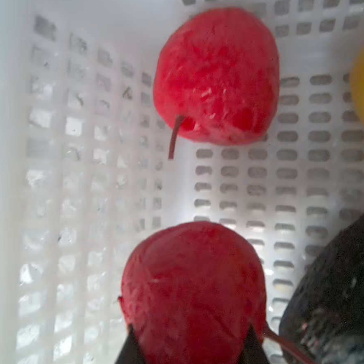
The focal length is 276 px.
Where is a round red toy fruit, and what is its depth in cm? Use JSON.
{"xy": [192, 285], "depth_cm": 7.7}
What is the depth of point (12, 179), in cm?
9.3
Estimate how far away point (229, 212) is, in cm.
16.1
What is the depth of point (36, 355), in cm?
10.1
